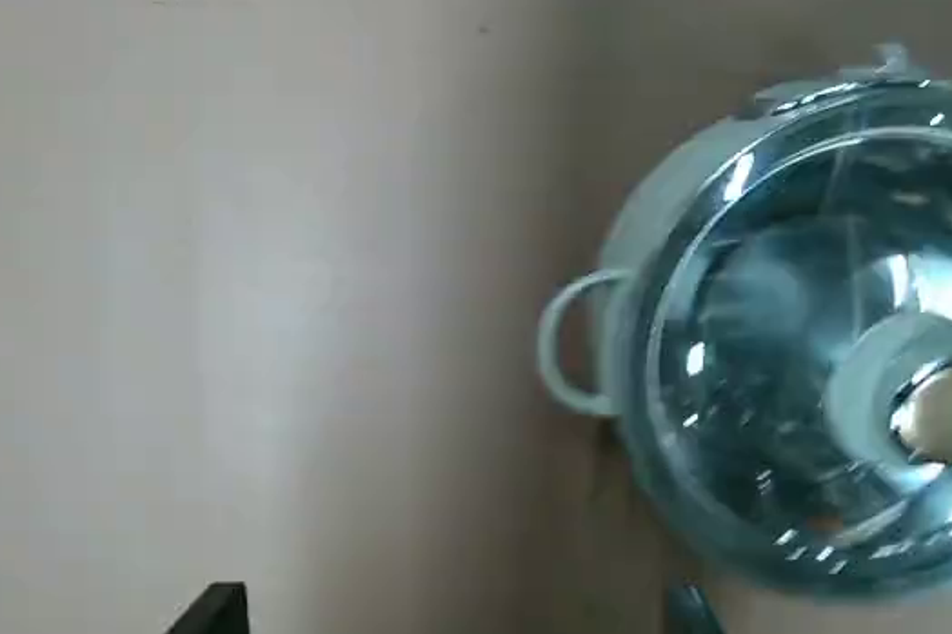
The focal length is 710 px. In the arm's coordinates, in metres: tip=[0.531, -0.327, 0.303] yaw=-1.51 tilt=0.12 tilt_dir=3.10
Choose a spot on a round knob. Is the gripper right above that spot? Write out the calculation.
Round knob: at (947, 413)
Spot straight below the gripper: (497, 327)
Gap right in the picture ≈ 0.169 m
Gap up in the picture ≈ 0.007 m (measured in the arm's xy plane; from this camera angle, the point appears below the landing spot)
Picture right, in the arm's axes = (cos(yaw), sin(yaw)) = (cos(-1.51), sin(-1.51)) = (0.061, -0.998)
Picture up, in the arm's axes = (-sin(yaw), cos(yaw)) = (0.998, 0.061)
Move = gap right × picture right + gap up × picture up = 0.169 × (0.061, -0.998) + 0.007 × (0.998, 0.061) = (0.017, -0.168) m
Goal = tip + move = (0.531, -0.327) + (0.017, -0.168) = (0.548, -0.495) m
Length of the move = √(0.017² + (-0.168)²) = 0.169 m
Lined up (within 0.02 m)? 0.169 ≥ 0.02, so no
